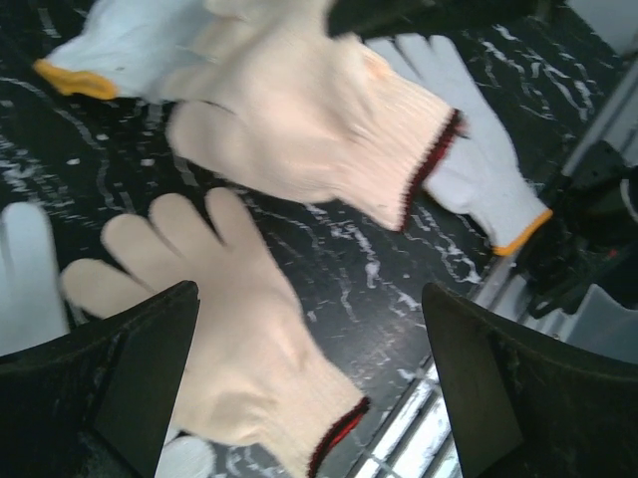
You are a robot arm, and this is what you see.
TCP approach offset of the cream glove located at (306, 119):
74 mm
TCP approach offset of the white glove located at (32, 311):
38 mm
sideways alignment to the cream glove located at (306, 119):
left by 2 mm
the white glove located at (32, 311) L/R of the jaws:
left
